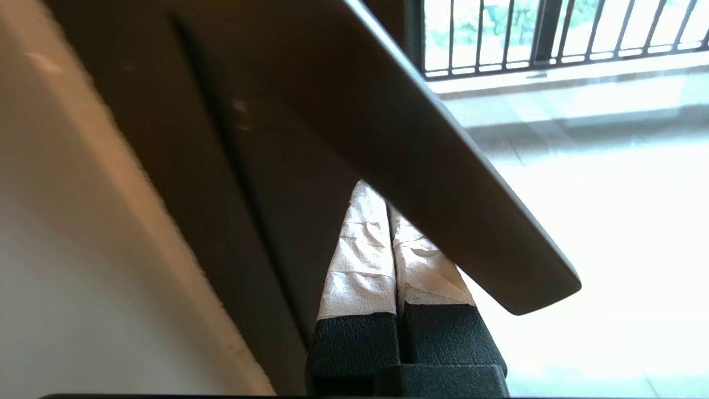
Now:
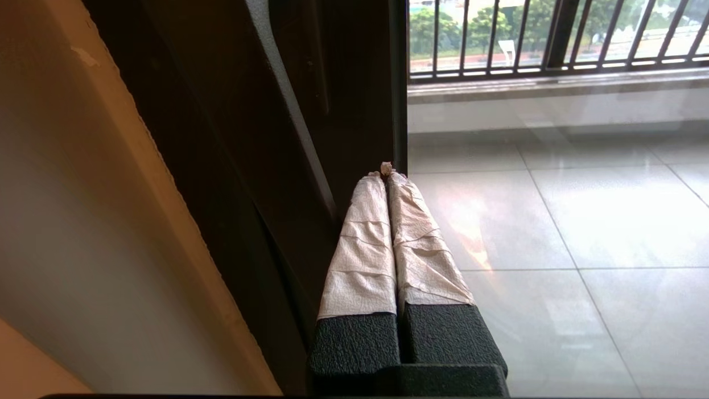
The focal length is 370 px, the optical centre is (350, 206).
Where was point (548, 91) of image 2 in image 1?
[540, 85]
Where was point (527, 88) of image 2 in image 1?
[518, 83]
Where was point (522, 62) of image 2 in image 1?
[510, 58]
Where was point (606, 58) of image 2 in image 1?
[593, 51]
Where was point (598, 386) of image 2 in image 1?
[608, 382]
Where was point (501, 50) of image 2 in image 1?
[487, 47]
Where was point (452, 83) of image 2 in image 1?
[441, 82]
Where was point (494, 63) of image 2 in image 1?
[482, 60]
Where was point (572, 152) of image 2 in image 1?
[566, 144]
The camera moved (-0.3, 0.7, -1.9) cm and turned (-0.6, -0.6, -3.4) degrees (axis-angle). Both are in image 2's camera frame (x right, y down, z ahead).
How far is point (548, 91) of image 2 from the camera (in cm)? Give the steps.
In image 1: (540, 85)
Lens distortion: small
Without the rotation = (540, 85) rotated by (0.6, 0.6, 3.4) degrees = (553, 92)
Disparity in x = 553 - 548 = 5 px, too small to triangulate
Depth: about 157.1 cm
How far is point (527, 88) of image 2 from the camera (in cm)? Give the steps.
In image 1: (518, 83)
Lens distortion: small
Without the rotation = (518, 83) rotated by (0.6, 0.6, 3.4) degrees = (530, 88)
Disparity in x = 530 - 527 = 3 px, too small to triangulate
Depth: about 156.9 cm
